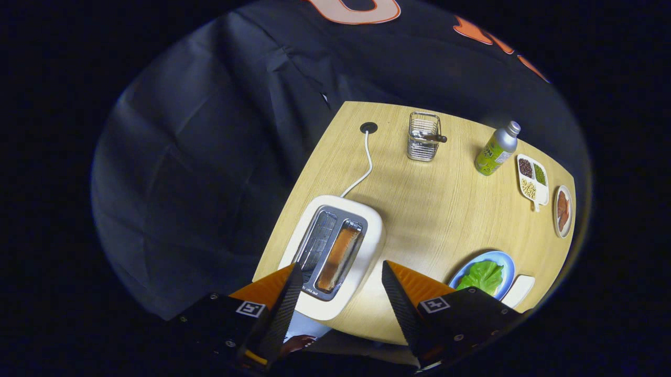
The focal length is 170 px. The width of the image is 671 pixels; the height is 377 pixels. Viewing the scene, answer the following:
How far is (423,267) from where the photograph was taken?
321 mm

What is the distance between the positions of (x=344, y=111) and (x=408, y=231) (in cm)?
53.5

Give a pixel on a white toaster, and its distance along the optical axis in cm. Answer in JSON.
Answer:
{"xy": [361, 235], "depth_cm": 23.6}

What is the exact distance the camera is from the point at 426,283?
0.092 m

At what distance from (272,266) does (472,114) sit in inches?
36.93

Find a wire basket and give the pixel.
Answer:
(424,137)

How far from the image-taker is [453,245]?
31.7 centimetres

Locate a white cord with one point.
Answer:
[370,165]

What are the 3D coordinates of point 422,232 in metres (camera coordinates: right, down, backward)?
(0.189, 0.097, -0.354)

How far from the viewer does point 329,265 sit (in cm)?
23.3

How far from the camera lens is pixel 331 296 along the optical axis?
0.694 ft

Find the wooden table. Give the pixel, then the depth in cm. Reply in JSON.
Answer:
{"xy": [435, 209], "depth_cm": 36.3}

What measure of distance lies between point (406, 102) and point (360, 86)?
0.250 metres

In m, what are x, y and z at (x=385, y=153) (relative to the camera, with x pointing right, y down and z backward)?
(0.128, -0.135, -0.462)

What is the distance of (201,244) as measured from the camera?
1.531 ft

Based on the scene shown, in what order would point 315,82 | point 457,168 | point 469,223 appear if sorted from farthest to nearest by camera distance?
point 315,82 → point 457,168 → point 469,223

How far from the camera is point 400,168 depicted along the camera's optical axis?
432mm

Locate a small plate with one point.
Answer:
(562, 210)

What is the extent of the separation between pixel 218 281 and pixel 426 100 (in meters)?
1.268

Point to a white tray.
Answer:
(519, 290)

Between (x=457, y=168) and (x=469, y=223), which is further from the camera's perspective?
(x=457, y=168)

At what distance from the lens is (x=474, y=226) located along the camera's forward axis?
313mm

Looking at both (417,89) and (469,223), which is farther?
(417,89)
